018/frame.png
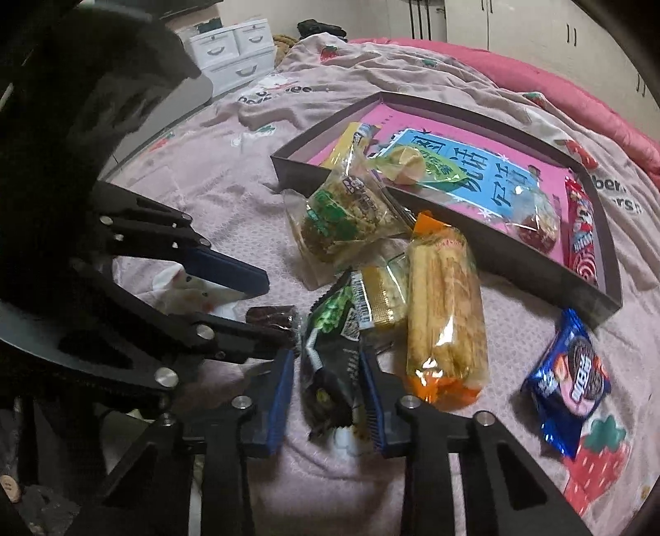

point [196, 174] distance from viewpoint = 26.2 cm
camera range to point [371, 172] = 14.4 cm
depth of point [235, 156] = 26.2 cm
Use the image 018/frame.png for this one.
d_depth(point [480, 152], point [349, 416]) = 13.1 cm
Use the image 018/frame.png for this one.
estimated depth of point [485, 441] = 5.5 cm
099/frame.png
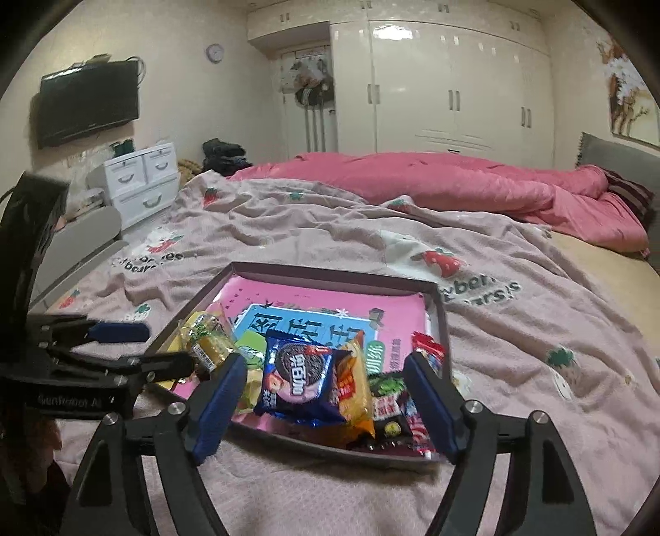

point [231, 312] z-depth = 31.9 cm
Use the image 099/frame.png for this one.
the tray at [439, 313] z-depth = 27.2 cm
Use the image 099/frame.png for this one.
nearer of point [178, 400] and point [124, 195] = point [178, 400]
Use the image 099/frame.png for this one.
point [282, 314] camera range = 31.4 cm
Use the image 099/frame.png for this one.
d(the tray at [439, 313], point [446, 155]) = 130.1 cm
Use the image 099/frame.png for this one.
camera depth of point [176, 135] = 152.1 cm
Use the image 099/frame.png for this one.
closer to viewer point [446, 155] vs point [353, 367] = point [353, 367]
